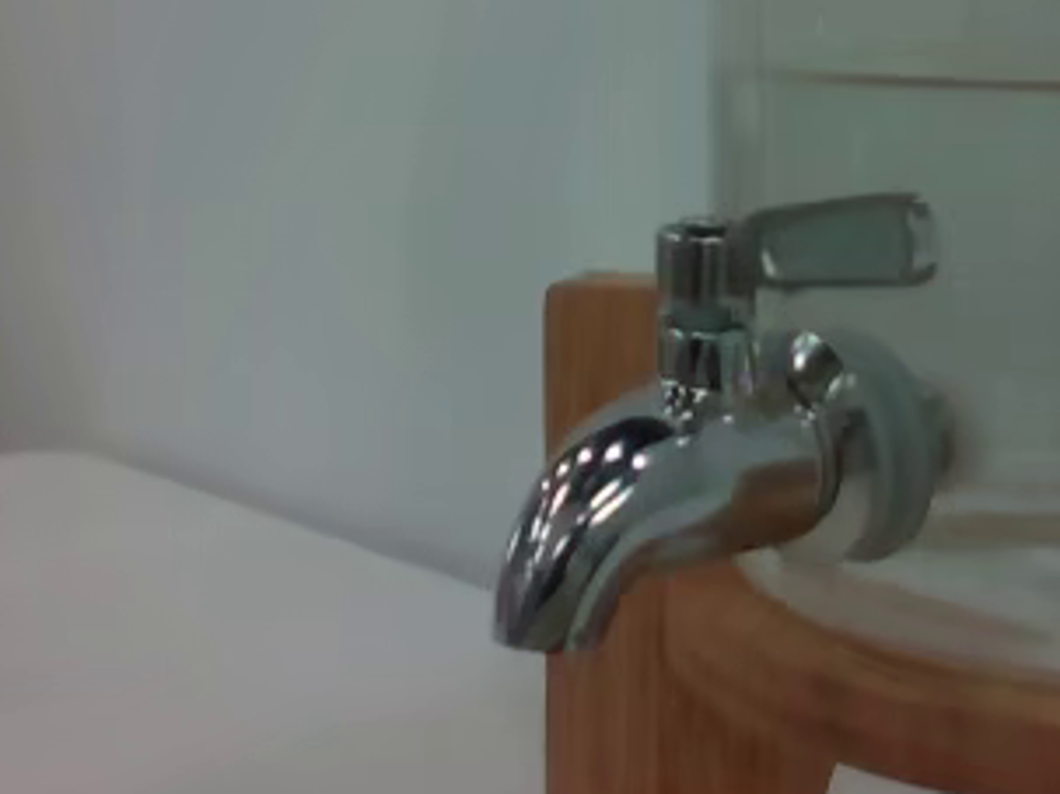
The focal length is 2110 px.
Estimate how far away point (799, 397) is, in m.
0.284
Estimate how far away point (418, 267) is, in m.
0.693
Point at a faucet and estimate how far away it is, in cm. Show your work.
Position in the image: (781, 435)
Opposite edges: (686, 223), (730, 552)
Size in pixels = sqrt((730 - 686)^2 + (552 - 223)^2) = 332 px
Actual size: about 4.4 cm
Distance from the camera = focal length * actual size / size in pixels = 2110 * 4.4 / 332 = 28.0 cm
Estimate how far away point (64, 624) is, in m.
0.666
